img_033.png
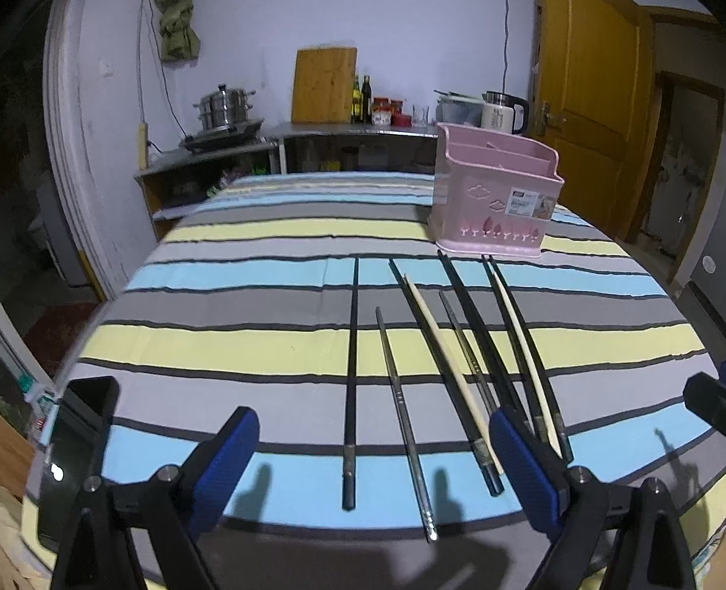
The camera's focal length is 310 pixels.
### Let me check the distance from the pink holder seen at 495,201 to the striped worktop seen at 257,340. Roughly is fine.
0.28 m

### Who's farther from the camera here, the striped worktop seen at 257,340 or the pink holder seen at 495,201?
The pink holder

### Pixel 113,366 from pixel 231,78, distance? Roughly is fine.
1.72 m

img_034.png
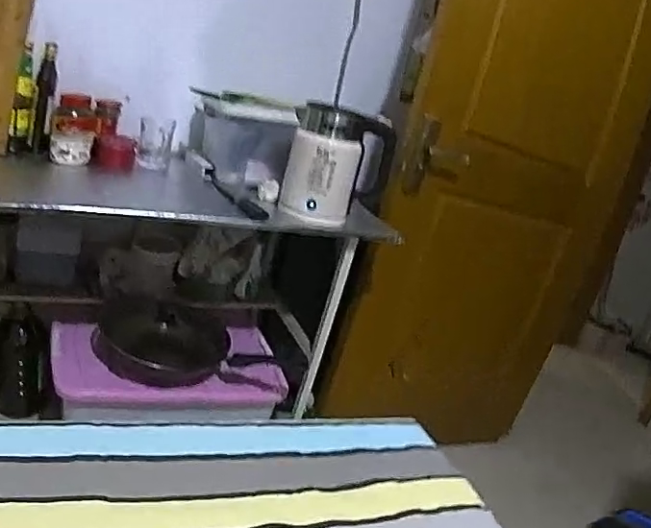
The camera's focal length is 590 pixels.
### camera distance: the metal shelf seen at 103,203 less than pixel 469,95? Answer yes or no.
Yes

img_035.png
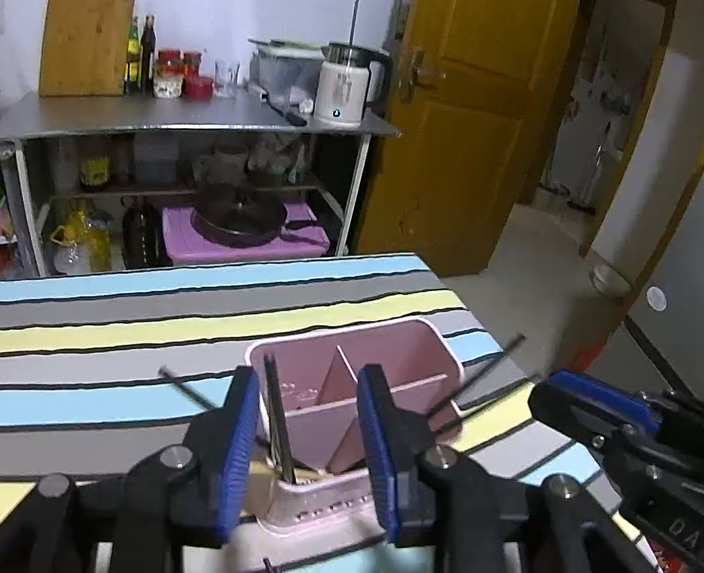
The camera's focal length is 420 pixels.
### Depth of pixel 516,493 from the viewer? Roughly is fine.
0.07 m

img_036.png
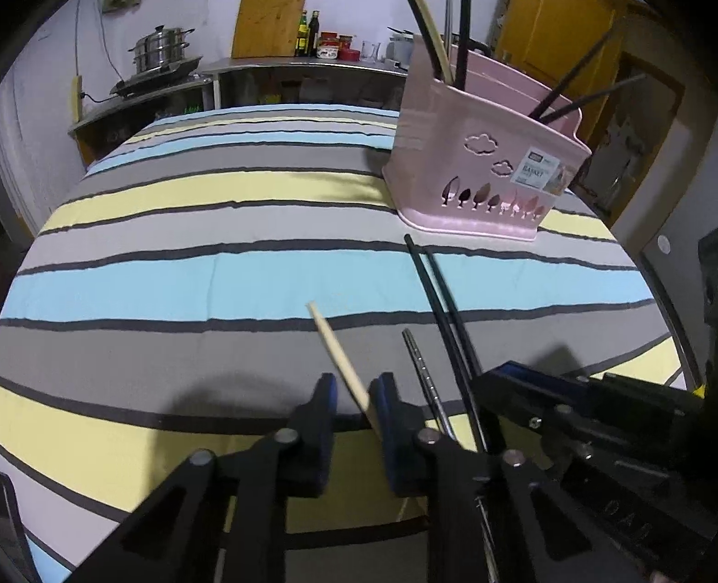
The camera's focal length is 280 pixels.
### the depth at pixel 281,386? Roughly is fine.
0.12 m

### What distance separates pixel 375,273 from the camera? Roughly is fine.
0.16 m

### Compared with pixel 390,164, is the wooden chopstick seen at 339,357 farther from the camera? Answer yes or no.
No

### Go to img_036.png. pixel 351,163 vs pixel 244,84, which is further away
Pixel 244,84

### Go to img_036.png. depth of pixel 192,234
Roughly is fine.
0.16 m

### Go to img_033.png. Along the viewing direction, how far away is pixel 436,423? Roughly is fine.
0.17 m

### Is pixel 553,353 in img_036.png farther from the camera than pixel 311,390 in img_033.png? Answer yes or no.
No

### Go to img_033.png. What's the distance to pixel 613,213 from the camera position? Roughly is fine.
1.34 m

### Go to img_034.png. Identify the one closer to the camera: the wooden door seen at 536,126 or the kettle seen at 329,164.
The kettle

